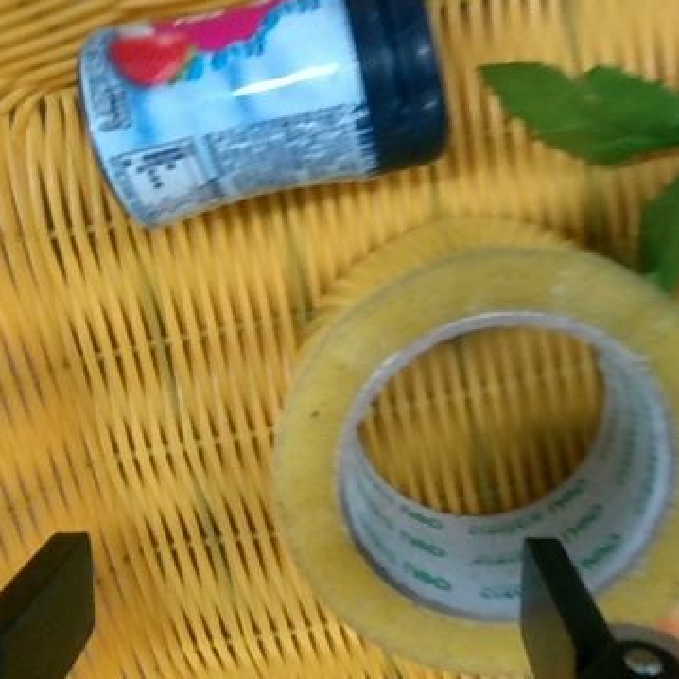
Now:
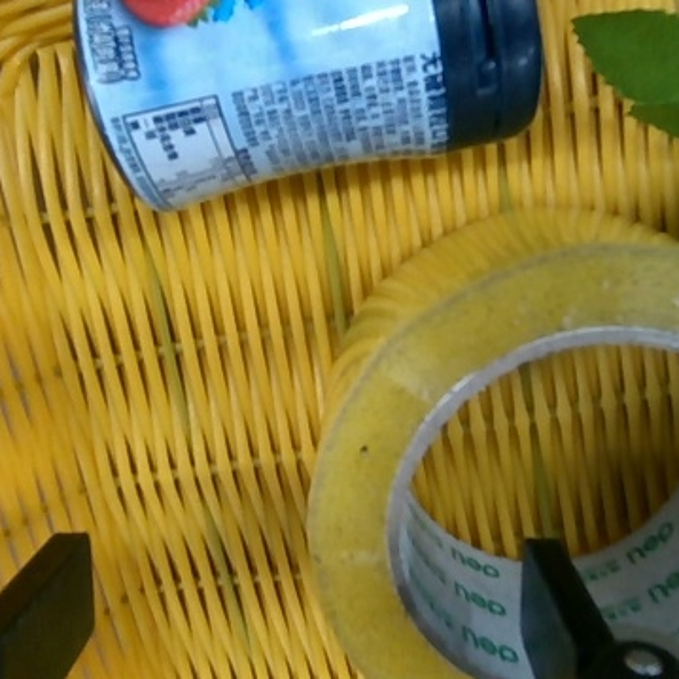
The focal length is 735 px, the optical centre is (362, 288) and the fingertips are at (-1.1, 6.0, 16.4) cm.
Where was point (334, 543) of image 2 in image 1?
[294, 491]
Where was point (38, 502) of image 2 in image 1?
[52, 474]
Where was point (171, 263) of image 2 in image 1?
[159, 270]
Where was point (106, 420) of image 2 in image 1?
[108, 404]
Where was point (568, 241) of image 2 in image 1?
[484, 244]
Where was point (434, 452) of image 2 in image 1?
[383, 424]
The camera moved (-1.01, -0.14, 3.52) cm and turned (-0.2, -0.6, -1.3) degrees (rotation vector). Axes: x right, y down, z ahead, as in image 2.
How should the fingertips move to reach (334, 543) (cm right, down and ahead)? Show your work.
Same point in image 1: (294, 491)
Lens distortion: small
With the camera's turn undone = (294, 491) rotated by (0.2, 0.6, 1.3) degrees = (297, 487)
Parallax in y = 487 − 543 = -56 px
Pixels from centre = 487 − 288 = 199 px
Depth = (focal length × move down − pixels from centre × move ahead) ÷ parallax = (735 × (-0.14) − 199 × 3.52) ÷ (-56) = (-102.9 − 700.48) ÷ (-56) = -803.38 ÷ (-56) = 14.3 cm
Right of the camera = (x − centre x) × depth ÷ focal length = (334 − 362) × 14.3 ÷ 735 = -0.5 cm
Down from the camera = (y − centre y) × depth ÷ focal length = (543 − 288) × 14.3 ÷ 735 = 5.0 cm
Offset = (right, down, depth) − fingertips = (-0.5, 5.0, 14.3) − (-1.1, 6.0, 16.4) = (0.6, -1.0, -2.1) cm
Between the fingers? maybe
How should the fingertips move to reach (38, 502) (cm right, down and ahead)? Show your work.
Same point in image 1: (52, 474)
Lens distortion: small
With the camera's turn undone = (52, 474) rotated by (0.2, 0.6, 1.3) degrees = (57, 464)
Parallax in y = 464 − 502 = -38 px
Pixels from centre = 464 − 288 = 176 px
Depth = (focal length × move down − pixels from centre × move ahead) ÷ parallax = (735 × (-0.14) − 176 × 3.52) ÷ (-38) = (-102.9 − 619.52) ÷ (-38) = -722.42 ÷ (-38) = 19.0 cm
Right of the camera = (x − centre x) × depth ÷ focal length = (38 − 362) × 19.0 ÷ 735 = -8.4 cm
Down from the camera = (y − centre y) × depth ÷ focal length = (502 − 288) × 19.0 ÷ 735 = 5.5 cm
Offset = (right, down, depth) − fingertips = (-8.4, 5.5, 19.0) − (-1.1, 6.0, 16.4) = (-7.3, -0.5, 2.6) cm
Between the fingers? no
